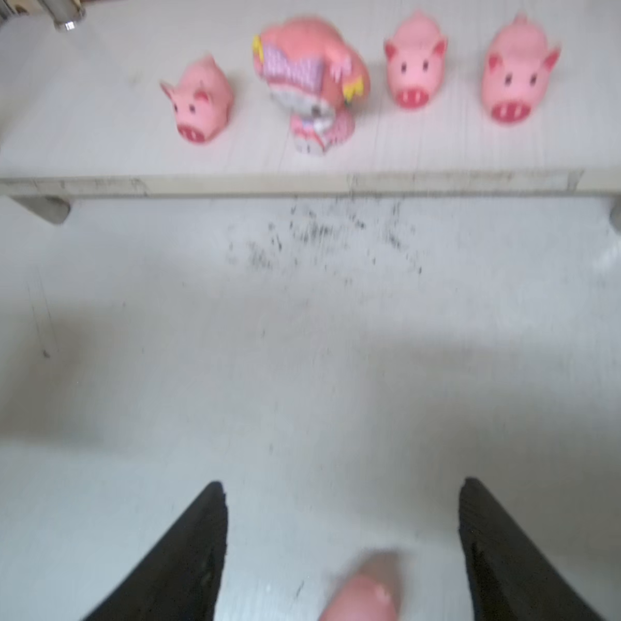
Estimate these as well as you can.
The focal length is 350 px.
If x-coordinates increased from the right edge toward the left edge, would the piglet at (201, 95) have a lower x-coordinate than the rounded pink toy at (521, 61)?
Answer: no
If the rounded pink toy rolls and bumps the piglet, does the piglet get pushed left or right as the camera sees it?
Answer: left
